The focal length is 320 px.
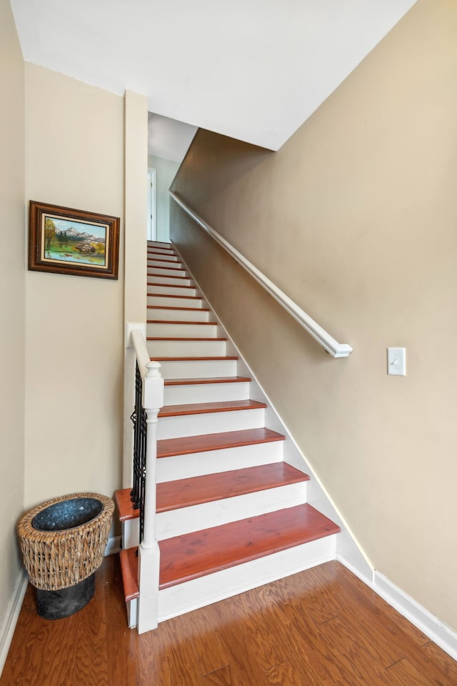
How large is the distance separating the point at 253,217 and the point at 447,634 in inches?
95.7

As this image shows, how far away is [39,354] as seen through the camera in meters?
1.51

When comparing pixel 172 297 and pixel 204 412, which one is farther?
pixel 172 297

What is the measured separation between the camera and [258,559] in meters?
1.42

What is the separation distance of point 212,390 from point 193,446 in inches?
22.4

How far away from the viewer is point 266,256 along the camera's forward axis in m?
2.23

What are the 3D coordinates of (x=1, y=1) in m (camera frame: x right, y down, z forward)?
(-0.78, -1.17, 1.11)

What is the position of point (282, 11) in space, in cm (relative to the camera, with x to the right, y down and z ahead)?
(21, -127, 124)

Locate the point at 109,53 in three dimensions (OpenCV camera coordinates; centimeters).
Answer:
(-52, -126, 142)

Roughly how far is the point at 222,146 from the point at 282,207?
137 cm

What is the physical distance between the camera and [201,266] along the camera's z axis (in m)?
3.56

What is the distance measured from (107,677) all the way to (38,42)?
2.40m

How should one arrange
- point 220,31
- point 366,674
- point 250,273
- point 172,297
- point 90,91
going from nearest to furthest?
point 366,674 < point 220,31 < point 90,91 < point 250,273 < point 172,297

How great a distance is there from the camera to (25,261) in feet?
4.82

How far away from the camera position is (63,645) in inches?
45.4

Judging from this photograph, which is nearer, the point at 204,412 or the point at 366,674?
the point at 366,674

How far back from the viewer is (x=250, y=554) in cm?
140

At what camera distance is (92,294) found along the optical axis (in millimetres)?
1625

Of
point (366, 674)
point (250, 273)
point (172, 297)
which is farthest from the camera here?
point (172, 297)

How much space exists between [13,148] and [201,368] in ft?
5.55

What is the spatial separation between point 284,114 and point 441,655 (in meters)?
2.49

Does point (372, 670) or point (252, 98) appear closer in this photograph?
point (372, 670)

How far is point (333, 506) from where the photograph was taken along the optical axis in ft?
5.37
